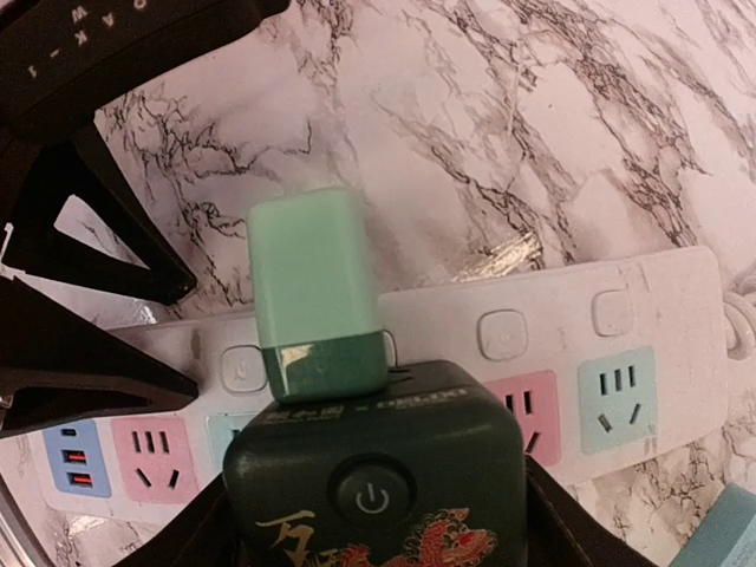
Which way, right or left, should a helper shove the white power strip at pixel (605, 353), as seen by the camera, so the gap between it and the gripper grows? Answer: right
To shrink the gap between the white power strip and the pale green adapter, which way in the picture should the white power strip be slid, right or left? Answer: left
